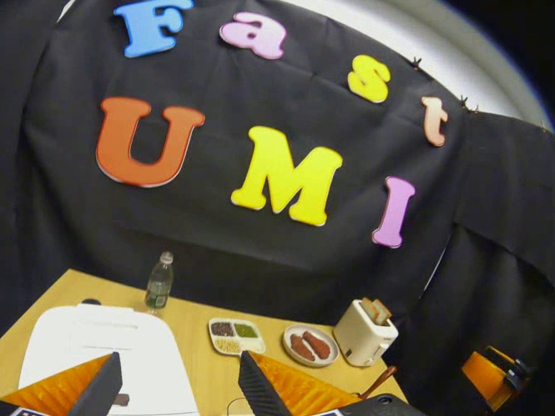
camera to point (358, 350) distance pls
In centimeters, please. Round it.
66
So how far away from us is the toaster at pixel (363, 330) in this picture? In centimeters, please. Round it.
68
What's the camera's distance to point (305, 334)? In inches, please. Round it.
29
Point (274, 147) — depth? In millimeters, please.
826
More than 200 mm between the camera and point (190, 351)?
Yes.
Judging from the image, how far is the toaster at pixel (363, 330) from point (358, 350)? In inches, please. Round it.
3
